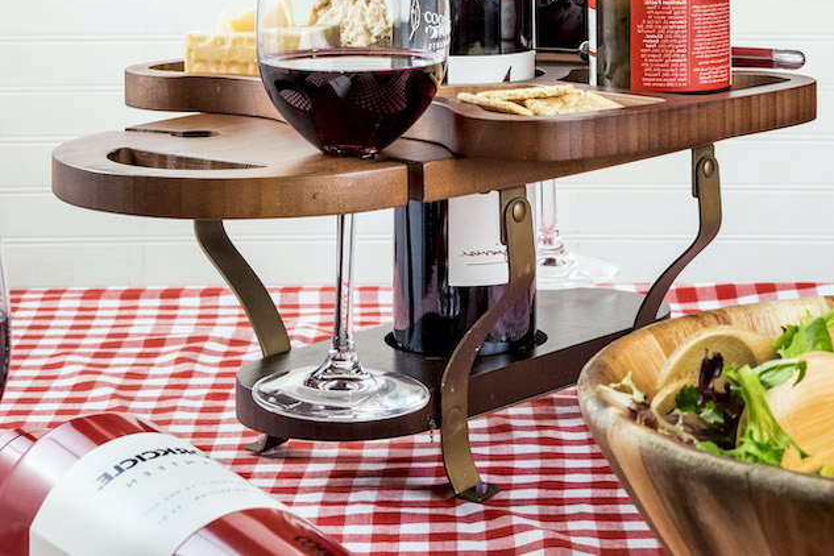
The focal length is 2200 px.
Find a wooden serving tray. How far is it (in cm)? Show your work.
Position in the image: (531, 135)
Edges: (125, 98), (810, 119)
Apparent span = √((810 - 125)² + (119 - 98)²) = 685 px
Physical span ≈ 33.1 cm
Distance = focal length × physical span / apparent span = 2200 × 33.1 / 685 = 106.3 cm
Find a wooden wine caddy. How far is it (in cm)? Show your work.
Position in the image: (417, 166)
Edges: (53, 187), (717, 219)
Apparent span = √((717 - 53)² + (219 - 187)²) = 665 px
Physical span ≈ 31.8 cm
Distance = focal length × physical span / apparent span = 2200 × 31.8 / 665 = 105.2 cm
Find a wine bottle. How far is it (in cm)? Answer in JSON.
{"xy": [477, 55], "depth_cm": 114.3}
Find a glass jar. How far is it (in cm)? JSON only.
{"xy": [659, 20], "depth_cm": 109.0}
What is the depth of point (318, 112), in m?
0.995
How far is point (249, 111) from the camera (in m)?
1.130
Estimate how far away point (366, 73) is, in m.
0.979
